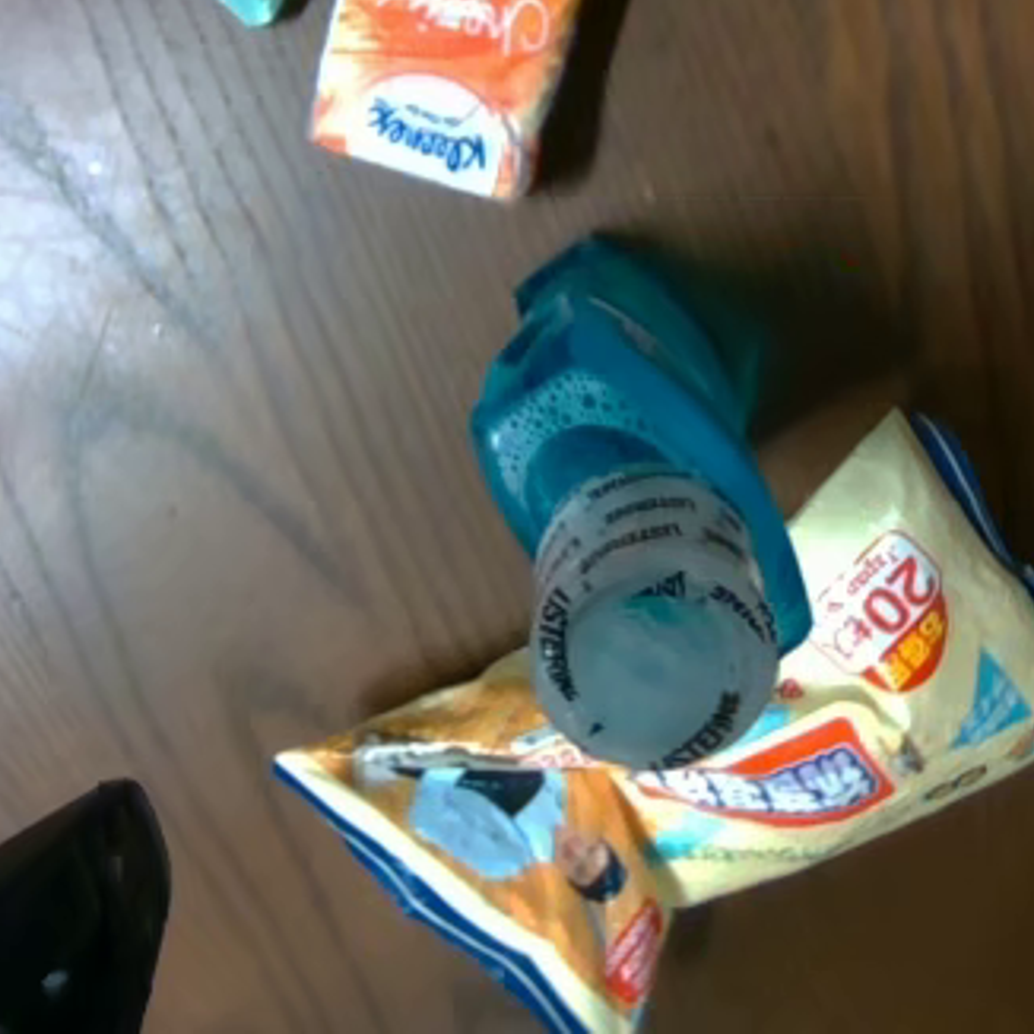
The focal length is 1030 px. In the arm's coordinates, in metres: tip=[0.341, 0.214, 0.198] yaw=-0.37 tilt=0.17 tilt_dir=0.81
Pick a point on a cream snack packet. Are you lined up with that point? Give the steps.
Cream snack packet: at (540, 848)
Spot straight below the gripper: (631, 676)
Error right in the picture ≈ -0.021 m
Error up in the picture ≈ -0.135 m
Picture right, in the arm's axes = (cos(yaw), sin(yaw)) = (cos(-0.37), sin(-0.37)) = (0.932, -0.362)
Picture up, in the arm's axes = (-sin(yaw), cos(yaw)) = (0.362, 0.932)
Move = error right × picture right + error up × picture up = -0.021 × (0.932, -0.362) + (-0.135) × (0.362, 0.932) = (-0.068, -0.118) m
Target = tip + move = (0.341, 0.214) + (-0.068, -0.118) = (0.273, 0.096) m
Length of the move = √((-0.068)² + (-0.118)²) = 0.136 m
Lined up (within 0.02 m)? 0.136 ≥ 0.02, so no
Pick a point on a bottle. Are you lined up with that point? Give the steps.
Bottle: at (616, 394)
Spot straight below the gripper: (631, 676)
Error right in the picture ≈ 0.000 m
Error up in the picture ≈ 0.025 m
Picture right, in the arm's axes = (cos(yaw), sin(yaw)) = (cos(-0.37), sin(-0.37)) = (0.932, -0.362)
Picture up, in the arm's axes = (-sin(yaw), cos(yaw)) = (0.362, 0.932)
Move = error right × picture right + error up × picture up = 0.000 × (0.932, -0.362) + 0.025 × (0.362, 0.932) = (0.009, 0.023) m
Target = tip + move = (0.341, 0.214) + (0.009, 0.023) = (0.350, 0.237) m
Length of the move = √(0.009² + 0.023²) = 0.025 m
Lined up (within 0.02 m)? 0.025 ≥ 0.02, so no
